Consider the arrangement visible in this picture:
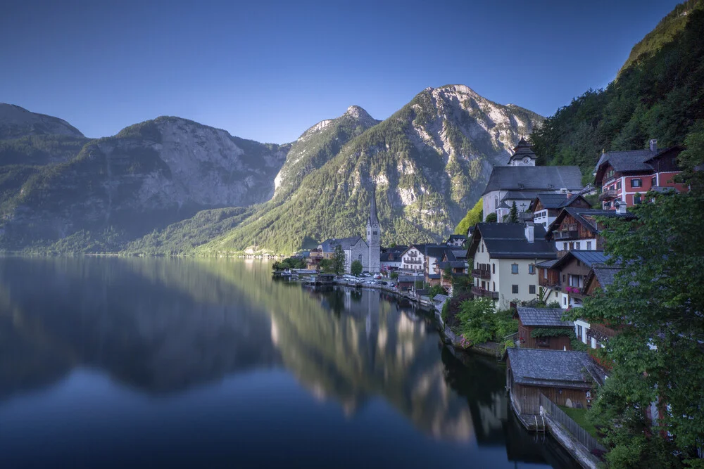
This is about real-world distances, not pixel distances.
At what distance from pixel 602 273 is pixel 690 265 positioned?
13732 mm

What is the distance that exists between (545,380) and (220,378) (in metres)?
21.6

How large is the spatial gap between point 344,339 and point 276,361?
8913 mm

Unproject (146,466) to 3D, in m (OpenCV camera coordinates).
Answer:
(-8.95, 10.09, 17.75)

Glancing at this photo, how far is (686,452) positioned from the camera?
11195 millimetres

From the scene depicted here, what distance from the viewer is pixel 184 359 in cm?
3400

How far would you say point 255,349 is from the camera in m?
37.2

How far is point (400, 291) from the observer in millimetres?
71562

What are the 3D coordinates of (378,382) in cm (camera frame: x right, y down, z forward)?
(184, 1034, 2844)

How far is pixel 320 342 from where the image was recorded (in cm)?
4022

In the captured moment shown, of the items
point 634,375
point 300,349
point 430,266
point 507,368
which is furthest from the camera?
point 430,266

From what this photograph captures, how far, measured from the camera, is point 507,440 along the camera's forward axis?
19.5 meters

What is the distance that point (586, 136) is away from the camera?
2805 inches

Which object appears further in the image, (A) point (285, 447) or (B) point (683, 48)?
(B) point (683, 48)

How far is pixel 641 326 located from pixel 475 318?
2438 centimetres

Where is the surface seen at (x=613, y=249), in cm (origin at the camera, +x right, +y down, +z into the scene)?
(701, 42, 1095)

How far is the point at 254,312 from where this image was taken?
54.8 meters

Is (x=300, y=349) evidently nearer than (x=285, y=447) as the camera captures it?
No

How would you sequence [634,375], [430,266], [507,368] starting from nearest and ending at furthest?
[634,375] → [507,368] → [430,266]

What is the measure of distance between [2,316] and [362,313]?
44343mm

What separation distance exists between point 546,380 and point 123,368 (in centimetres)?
2951

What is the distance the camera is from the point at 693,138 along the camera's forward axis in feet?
50.6
